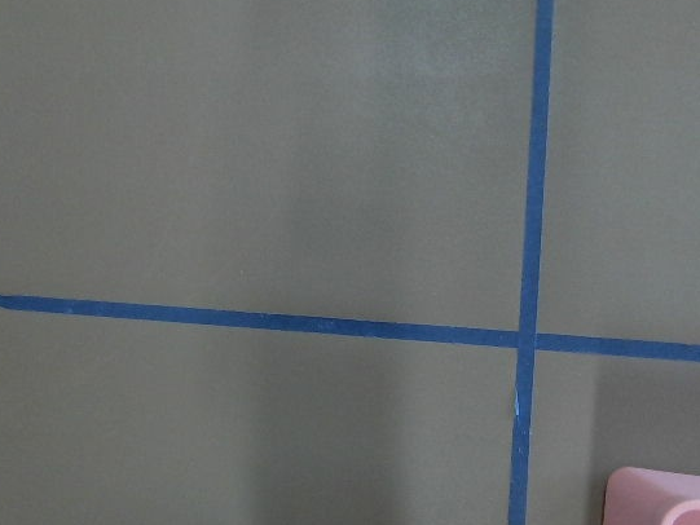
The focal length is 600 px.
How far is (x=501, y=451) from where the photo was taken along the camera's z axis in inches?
13.80

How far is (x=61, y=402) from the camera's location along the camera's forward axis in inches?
15.18

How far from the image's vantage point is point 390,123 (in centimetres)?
37.8

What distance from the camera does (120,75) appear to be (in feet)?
1.32

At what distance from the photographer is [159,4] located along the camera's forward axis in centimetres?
40.4

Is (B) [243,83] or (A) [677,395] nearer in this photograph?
(A) [677,395]

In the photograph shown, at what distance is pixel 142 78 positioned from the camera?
15.76 inches

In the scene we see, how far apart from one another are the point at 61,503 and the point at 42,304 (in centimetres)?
12.9

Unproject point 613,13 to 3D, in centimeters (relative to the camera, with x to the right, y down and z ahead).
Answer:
(16.1, -15.2, 36.8)

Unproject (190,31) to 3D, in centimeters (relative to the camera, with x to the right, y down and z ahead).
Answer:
(-10.5, -15.2, 40.0)

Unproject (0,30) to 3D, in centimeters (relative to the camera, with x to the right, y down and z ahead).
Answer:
(-24.0, -16.0, 41.7)

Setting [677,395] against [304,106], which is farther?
[304,106]

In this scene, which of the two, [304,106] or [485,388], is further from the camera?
[304,106]

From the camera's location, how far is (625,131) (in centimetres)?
36.0

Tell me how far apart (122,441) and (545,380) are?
10.44 inches

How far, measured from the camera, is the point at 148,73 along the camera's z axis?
1.313 ft

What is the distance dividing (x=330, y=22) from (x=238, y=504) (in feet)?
1.02

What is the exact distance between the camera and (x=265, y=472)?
366 mm

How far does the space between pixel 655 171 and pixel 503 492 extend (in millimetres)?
210

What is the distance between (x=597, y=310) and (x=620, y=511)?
4.37 inches

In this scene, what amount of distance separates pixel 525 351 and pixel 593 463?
0.245 feet
